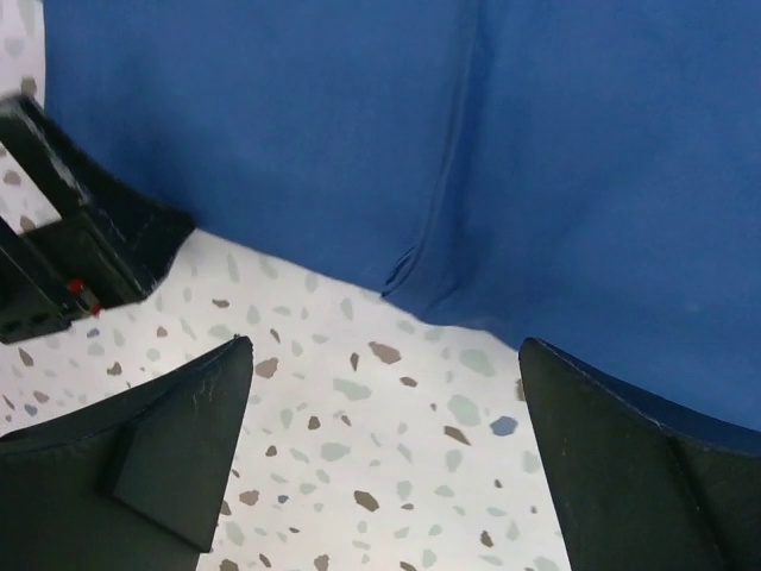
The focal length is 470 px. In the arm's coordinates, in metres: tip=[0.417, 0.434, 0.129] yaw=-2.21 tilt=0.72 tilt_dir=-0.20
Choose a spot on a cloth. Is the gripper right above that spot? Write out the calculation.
Cloth: at (524, 169)
Where the gripper would land: (456, 285)
Offset right in the picture ≈ 0.031 m
Offset up in the picture ≈ 0.058 m
Picture right, in the arm's axes = (cos(yaw), sin(yaw)) = (cos(-2.21), sin(-2.21)) = (-0.597, -0.803)
Picture up, in the arm's axes = (-sin(yaw), cos(yaw)) = (0.803, -0.597)
Move = offset right · picture right + offset up · picture up = 0.031 · (-0.597, -0.803) + 0.058 · (0.803, -0.597) = (0.028, -0.060) m
Target = tip + move = (0.417, 0.434) + (0.028, -0.060) = (0.445, 0.374) m
Distance to move = √(0.028² + (-0.060)²) = 0.066 m
Lined up (within 0.02 m)? 0.066 ≥ 0.02, so no
